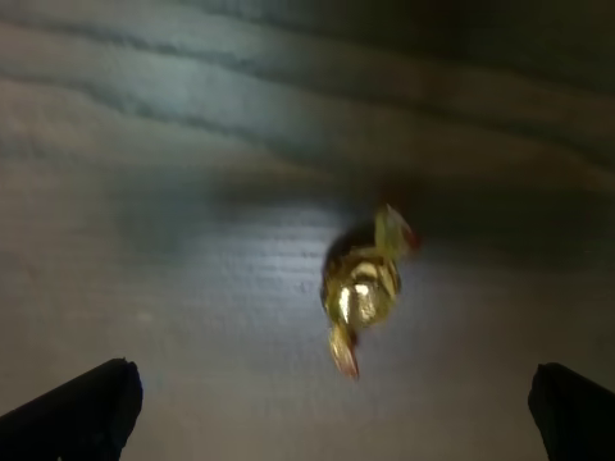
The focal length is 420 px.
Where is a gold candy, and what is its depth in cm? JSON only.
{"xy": [361, 293], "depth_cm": 11.7}
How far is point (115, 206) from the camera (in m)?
0.123
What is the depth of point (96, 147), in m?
0.116
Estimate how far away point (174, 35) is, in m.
0.104
